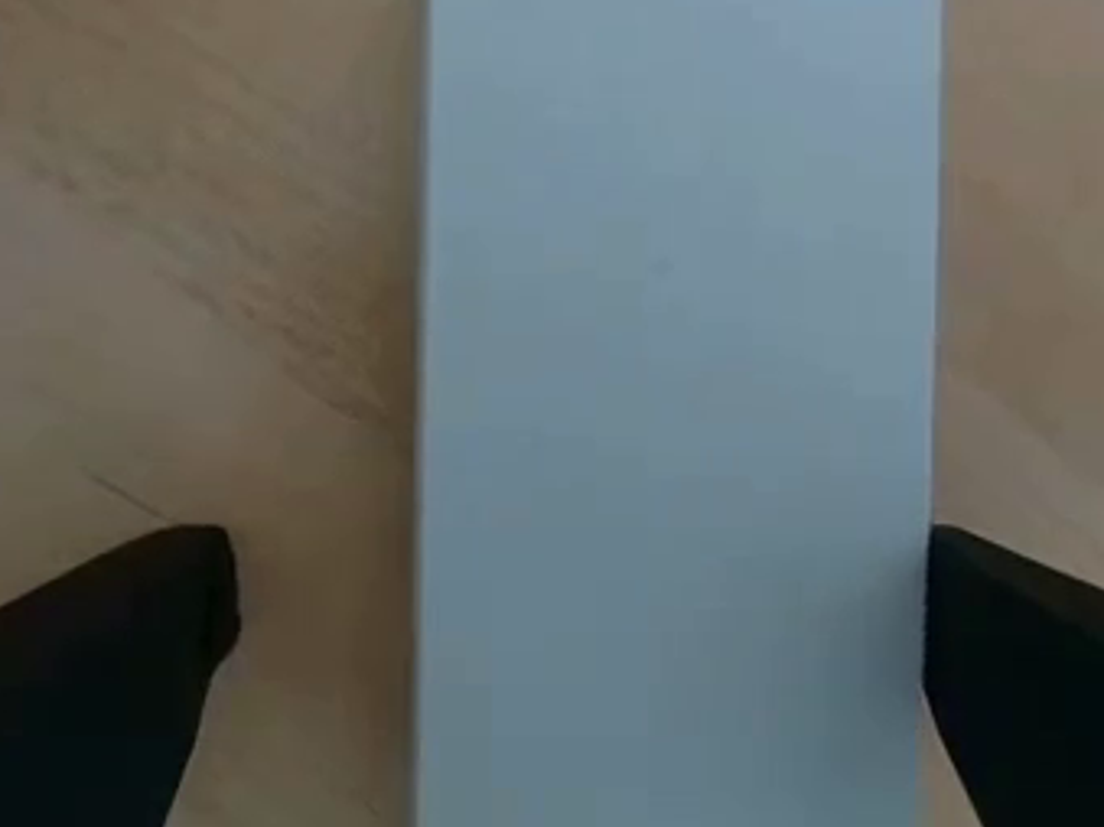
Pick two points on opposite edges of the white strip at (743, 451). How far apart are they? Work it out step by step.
Real span ≈ 4.9 cm
Edge pixels: (420, 445), (928, 455)
Span in the image = sqrt((928 - 420)^2 + (455 - 445)^2) = 508 px
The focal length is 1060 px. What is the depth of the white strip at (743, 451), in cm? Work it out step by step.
Distance from the camera = focal length * real span / span in the image = 1060 * 4.9 / 508 = 10.2 cm
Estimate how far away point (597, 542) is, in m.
0.100
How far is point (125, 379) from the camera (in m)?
0.107
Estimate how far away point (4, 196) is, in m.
0.105
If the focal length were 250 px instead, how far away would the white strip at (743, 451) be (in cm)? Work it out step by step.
Distance from the camera = focal length * real span / span in the image = 250 * 4.9 / 508 = 2.4 cm
